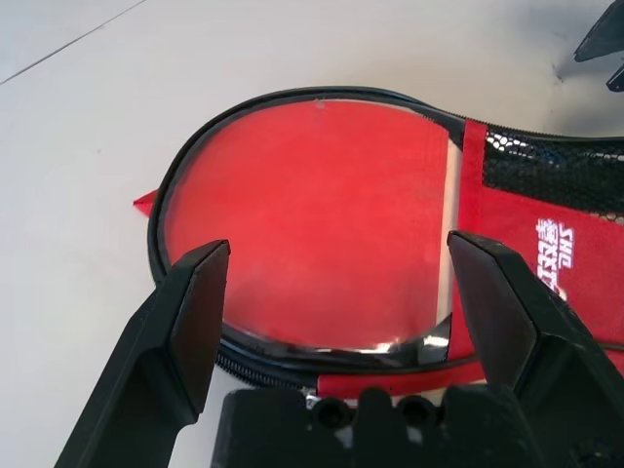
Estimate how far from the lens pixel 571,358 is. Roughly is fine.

About 7 centimetres.

